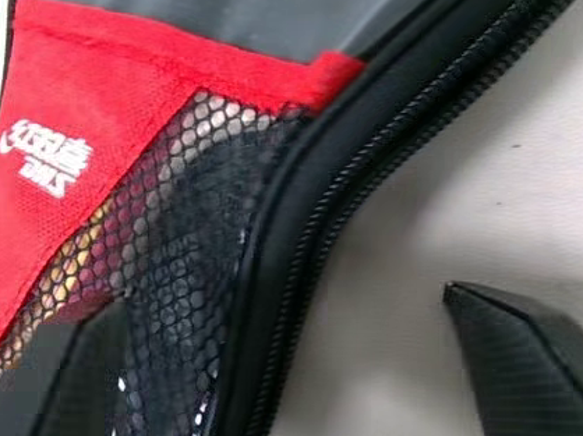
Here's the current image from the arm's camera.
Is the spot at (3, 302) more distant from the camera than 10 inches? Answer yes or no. No.
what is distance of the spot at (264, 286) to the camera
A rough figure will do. 4 inches.
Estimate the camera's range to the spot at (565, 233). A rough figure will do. 4 inches.
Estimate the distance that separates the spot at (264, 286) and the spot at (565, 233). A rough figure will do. 2 inches.
